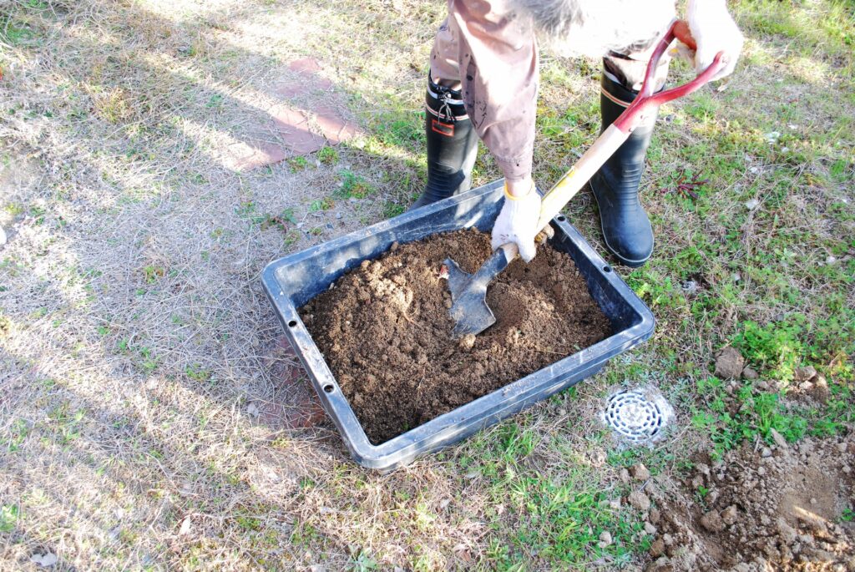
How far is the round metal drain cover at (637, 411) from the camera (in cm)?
201.2
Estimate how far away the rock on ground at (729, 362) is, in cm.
211.9
